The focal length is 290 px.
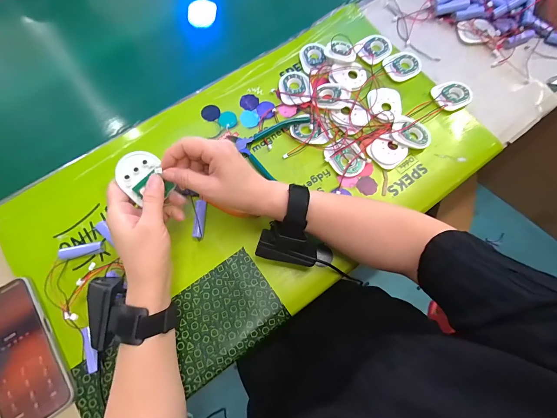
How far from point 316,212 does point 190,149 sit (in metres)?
0.148

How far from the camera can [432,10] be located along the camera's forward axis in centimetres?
48.4

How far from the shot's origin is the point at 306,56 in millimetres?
455

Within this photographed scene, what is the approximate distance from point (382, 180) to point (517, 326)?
23.1cm

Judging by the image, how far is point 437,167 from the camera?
1.315 ft

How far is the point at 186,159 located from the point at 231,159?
0.060m

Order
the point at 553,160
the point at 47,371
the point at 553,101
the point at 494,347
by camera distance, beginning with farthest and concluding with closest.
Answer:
the point at 553,160
the point at 553,101
the point at 47,371
the point at 494,347

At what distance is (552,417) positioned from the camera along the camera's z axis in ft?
0.519

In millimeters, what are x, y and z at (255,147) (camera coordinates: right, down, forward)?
(-33, -89, 415)

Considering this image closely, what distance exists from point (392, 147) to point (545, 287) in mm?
247

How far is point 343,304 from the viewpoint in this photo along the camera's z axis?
1.634 feet

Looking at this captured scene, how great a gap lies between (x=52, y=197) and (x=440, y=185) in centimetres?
54.9

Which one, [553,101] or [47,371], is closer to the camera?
[47,371]

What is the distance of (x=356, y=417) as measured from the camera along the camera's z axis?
0.725ft

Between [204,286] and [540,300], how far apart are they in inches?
12.71

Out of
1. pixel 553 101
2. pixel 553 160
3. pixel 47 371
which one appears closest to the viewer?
pixel 47 371

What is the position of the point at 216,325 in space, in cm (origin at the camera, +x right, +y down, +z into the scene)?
(-7.4, 13.9, 34.3)

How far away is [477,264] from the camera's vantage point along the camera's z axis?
0.880 ft

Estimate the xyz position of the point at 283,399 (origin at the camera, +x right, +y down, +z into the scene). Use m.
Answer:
(0.008, 0.316, 0.474)

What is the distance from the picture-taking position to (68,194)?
41.0 centimetres

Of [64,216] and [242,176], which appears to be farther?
[64,216]

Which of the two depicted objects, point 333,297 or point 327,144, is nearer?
point 327,144

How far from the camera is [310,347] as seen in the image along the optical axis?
499 millimetres
